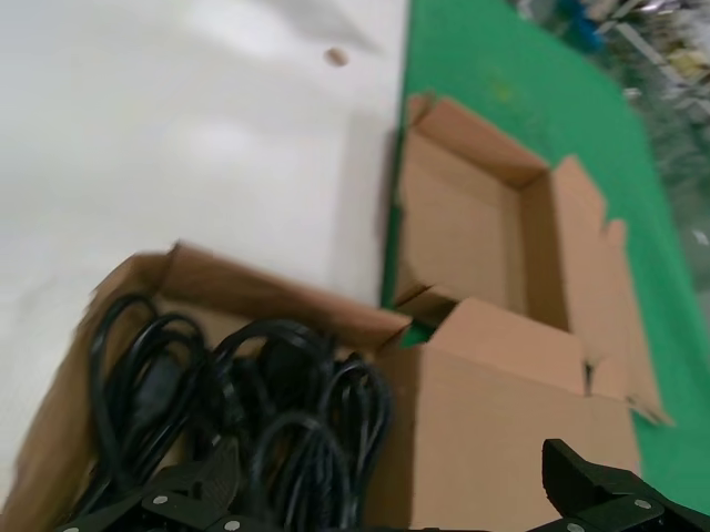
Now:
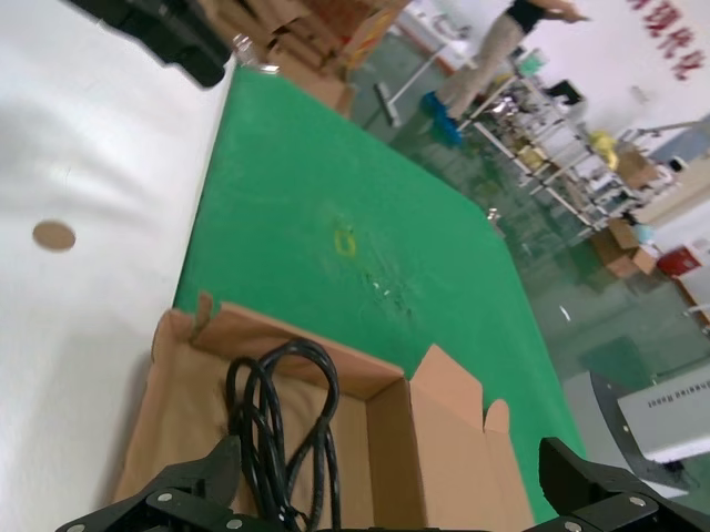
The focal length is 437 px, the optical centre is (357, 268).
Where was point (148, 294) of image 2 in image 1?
[385, 99]
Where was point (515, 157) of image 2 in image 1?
[666, 64]
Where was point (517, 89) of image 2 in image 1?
out of view
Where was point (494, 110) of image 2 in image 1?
[644, 9]
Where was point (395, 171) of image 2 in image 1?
[540, 45]
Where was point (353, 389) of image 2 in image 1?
[510, 178]
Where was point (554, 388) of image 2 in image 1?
[669, 235]
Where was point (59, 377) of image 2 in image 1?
[352, 130]
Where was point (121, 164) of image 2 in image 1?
[359, 20]
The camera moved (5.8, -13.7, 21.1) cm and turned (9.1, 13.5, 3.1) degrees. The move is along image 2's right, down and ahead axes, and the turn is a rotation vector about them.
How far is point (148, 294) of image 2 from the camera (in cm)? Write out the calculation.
In image 1: (385, 99)
Lens distortion: small
Without the rotation = (385, 99) rotated by (-9.1, -13.5, -3.1) degrees = (275, 175)
Parallax in x = 275 − 148 = 127 px
Pixels from centre = 275 − 357 = -82 px
Depth = (focal length × move right − pixels from centre × move ahead) / parallax = (437 × 5.8 − (-82) × 21.1) / 127 = (2534.6 − (-1730.2)) / 127 = 4264.8 / 127 = 33.6 cm
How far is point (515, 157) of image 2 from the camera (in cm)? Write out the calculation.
In image 1: (666, 64)
Lens distortion: small
Without the rotation = (666, 64) rotated by (-9.1, -13.5, -3.1) degrees = (512, 151)
Parallax in y = 151 − 157 = -6 px, too small to triangulate
Depth by eye ≈ 432.4 cm
